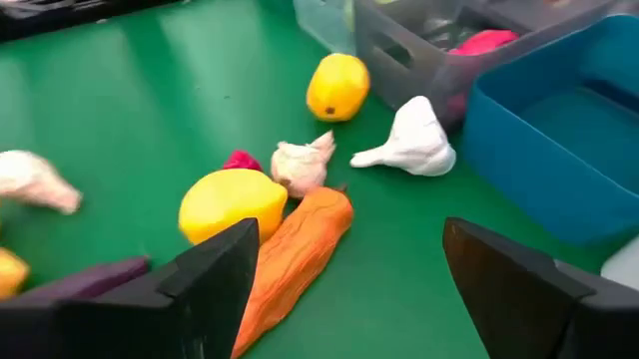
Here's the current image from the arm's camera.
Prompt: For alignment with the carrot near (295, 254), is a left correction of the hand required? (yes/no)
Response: Yes.

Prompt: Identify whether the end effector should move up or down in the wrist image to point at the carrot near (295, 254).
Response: Down.

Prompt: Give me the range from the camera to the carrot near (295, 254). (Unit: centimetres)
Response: 18.8 cm.

